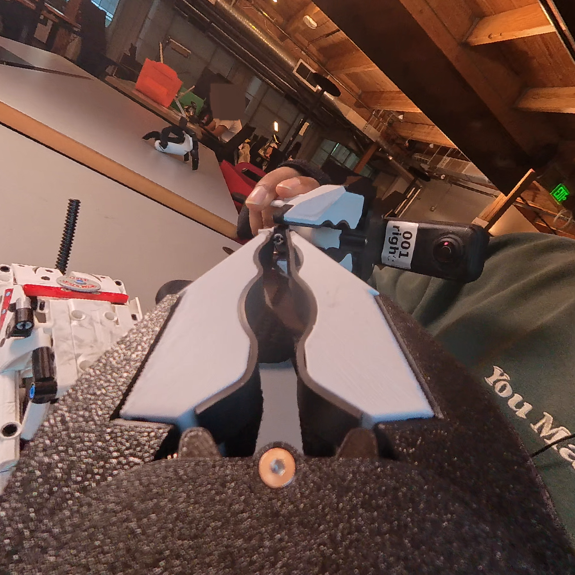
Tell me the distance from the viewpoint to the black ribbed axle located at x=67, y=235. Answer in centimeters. 22.0 centimeters.
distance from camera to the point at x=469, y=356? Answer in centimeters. 29.4 centimeters.
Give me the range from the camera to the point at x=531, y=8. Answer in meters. 2.925 meters.
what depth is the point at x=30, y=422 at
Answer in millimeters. 134 millimeters.
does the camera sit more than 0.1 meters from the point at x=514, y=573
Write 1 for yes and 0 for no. 0
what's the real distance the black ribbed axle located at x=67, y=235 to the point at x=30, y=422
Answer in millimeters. 136 millimeters.
